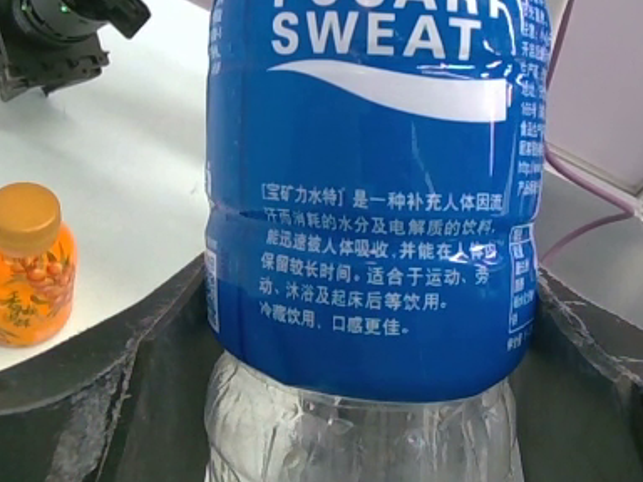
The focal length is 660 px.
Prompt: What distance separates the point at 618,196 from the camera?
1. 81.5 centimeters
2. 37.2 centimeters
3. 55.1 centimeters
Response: 1

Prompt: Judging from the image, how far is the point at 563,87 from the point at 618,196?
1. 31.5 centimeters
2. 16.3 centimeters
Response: 2

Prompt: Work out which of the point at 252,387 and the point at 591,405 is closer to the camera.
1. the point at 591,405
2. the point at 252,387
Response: 1

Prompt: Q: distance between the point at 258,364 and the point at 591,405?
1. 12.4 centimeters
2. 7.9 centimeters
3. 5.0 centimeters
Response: 3

